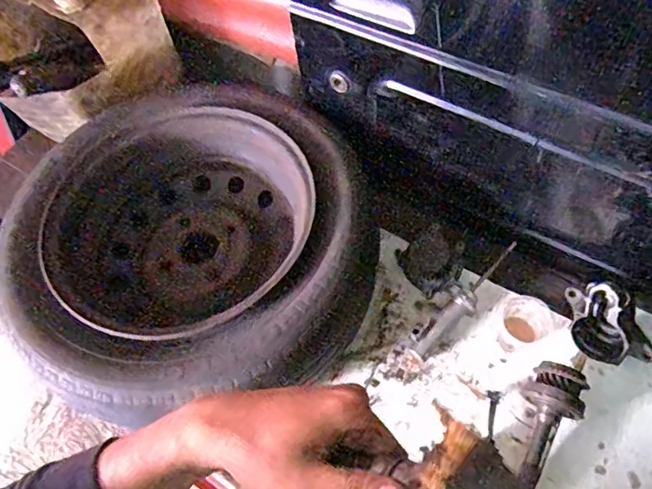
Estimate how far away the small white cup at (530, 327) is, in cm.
78.0
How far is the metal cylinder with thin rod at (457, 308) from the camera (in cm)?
80.3
